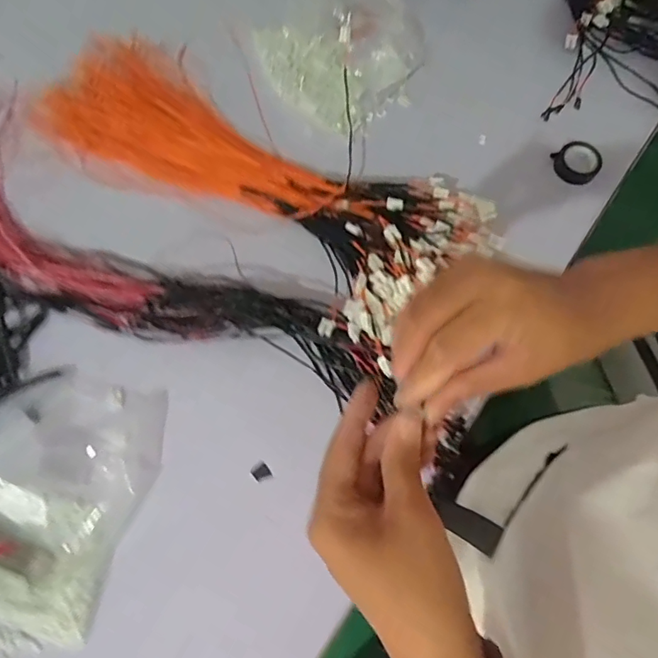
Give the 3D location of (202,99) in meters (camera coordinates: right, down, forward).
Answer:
(-0.174, -0.315, 0.682)

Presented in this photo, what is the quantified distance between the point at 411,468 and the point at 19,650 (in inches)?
18.27

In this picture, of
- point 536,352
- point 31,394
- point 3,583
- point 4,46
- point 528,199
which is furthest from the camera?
point 4,46

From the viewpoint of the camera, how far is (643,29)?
0.736m

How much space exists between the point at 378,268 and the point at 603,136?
397mm

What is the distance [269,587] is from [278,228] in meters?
0.410

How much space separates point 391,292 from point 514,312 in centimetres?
30.2

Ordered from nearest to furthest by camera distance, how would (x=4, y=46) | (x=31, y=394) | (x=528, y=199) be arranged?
(x=31, y=394) < (x=528, y=199) < (x=4, y=46)

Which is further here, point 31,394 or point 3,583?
point 31,394

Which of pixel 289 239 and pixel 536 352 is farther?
pixel 289 239

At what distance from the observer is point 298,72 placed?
27.79 inches

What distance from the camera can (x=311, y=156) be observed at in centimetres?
68.6

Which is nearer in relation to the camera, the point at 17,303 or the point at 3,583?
the point at 3,583

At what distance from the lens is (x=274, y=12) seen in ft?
3.380

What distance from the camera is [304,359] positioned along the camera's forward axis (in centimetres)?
56.0

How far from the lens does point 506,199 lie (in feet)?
2.158

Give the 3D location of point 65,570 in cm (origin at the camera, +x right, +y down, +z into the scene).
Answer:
(-25.7, 23.5, 48.5)

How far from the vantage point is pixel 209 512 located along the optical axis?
1.741 ft

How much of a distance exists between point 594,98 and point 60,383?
79.6 cm

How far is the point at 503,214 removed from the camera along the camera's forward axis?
663mm

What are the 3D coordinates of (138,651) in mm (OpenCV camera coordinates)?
(-184, 311, 480)

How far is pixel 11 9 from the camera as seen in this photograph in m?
1.059

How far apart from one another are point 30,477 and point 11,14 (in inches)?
41.89
